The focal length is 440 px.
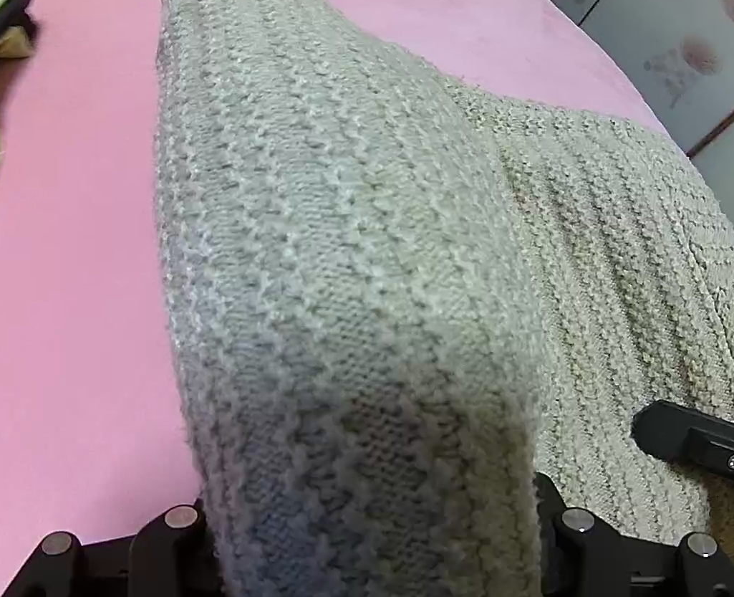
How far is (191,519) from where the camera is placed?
78mm

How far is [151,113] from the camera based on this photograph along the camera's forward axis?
28.3 cm

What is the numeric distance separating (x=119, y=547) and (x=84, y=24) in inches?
18.65

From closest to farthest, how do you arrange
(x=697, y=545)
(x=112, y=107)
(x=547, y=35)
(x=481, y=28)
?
(x=697, y=545) → (x=112, y=107) → (x=481, y=28) → (x=547, y=35)

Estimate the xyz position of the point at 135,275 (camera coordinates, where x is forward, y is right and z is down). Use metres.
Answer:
(0.225, -0.131, -0.014)

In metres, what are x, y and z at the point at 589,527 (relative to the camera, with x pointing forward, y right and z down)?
(0.072, 0.045, 0.046)

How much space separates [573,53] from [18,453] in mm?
891

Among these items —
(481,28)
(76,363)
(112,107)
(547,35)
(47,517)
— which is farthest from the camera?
(547,35)

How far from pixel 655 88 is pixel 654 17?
0.914 ft

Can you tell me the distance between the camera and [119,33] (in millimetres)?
320

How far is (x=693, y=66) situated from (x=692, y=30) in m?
0.14

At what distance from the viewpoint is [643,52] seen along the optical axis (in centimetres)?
116.0

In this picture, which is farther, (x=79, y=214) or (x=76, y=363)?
(x=79, y=214)

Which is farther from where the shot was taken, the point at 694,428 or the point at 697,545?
the point at 694,428

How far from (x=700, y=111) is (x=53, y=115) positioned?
1598 millimetres

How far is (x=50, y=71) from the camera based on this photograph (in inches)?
10.84

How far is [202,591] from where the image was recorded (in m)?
0.06

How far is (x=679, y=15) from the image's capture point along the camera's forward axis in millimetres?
974

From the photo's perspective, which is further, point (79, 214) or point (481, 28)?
point (481, 28)

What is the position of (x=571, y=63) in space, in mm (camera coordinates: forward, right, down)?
(603, 336, -396)

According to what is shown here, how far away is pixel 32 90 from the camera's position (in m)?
0.26

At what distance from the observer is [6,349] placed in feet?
0.59
